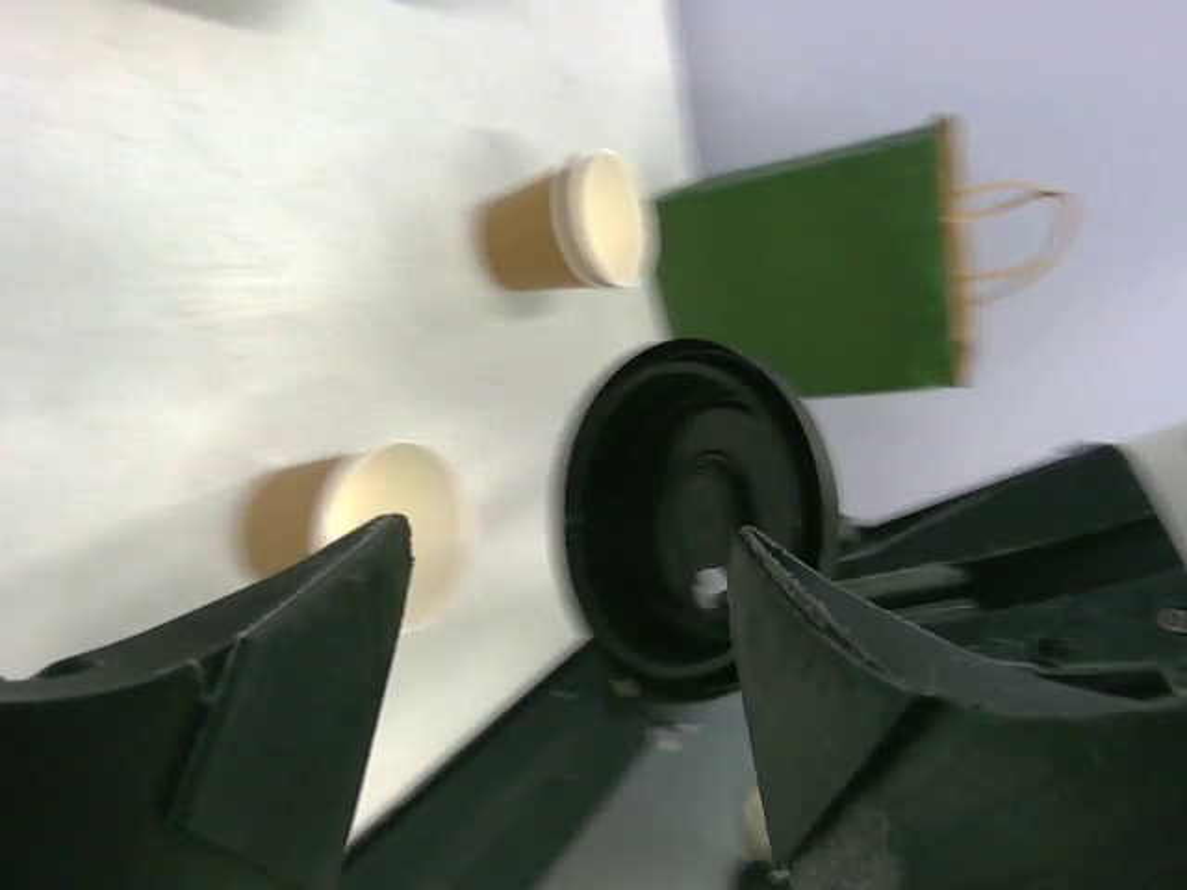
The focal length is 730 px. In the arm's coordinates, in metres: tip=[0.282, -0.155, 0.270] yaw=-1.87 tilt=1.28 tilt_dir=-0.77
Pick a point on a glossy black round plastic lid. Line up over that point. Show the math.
Glossy black round plastic lid: pixel (694, 449)
Spot straight below the gripper: (56, 539)
Gap right in the image ≈ 0.063 m
Gap up in the image ≈ 0.027 m
Image right, in the arm's axes = (cos(yaw), sin(yaw)) = (cos(-1.87), sin(-1.87)) = (-0.295, -0.956)
Image up, in the arm's axes = (-sin(yaw), cos(yaw)) = (0.956, -0.295)
Move = gap right · image right + gap up · image up = 0.063 · (-0.295, -0.956) + 0.027 · (0.956, -0.295) = (0.007, -0.068) m
Goal = tip + move = (0.282, -0.155) + (0.007, -0.068) = (0.289, -0.223) m
Length of the move = √(0.007² + (-0.068)²) = 0.068 m
Lined up already (within 0.02 m)? 0.068 ≥ 0.02, so no
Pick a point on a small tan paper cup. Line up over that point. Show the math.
Small tan paper cup: pixel (575, 227)
Spot straight below the gripper: (56, 539)
Gap right in the image ≈ 0.217 m
Gap up in the image ≈ 0.192 m
Image right, in the arm's axes = (cos(yaw), sin(yaw)) = (cos(-1.87), sin(-1.87)) = (-0.295, -0.956)
Image up, in the arm's axes = (-sin(yaw), cos(yaw)) = (0.956, -0.295)
Move = gap right · image right + gap up · image up = 0.217 · (-0.295, -0.956) + 0.192 · (0.956, -0.295) = (0.120, -0.264) m
Goal = tip + move = (0.282, -0.155) + (0.120, -0.264) = (0.402, -0.419) m
Length of the move = √(0.120² + (-0.264)²) = 0.290 m
Lined up already (within 0.02 m)? 0.290 ≥ 0.02, so no
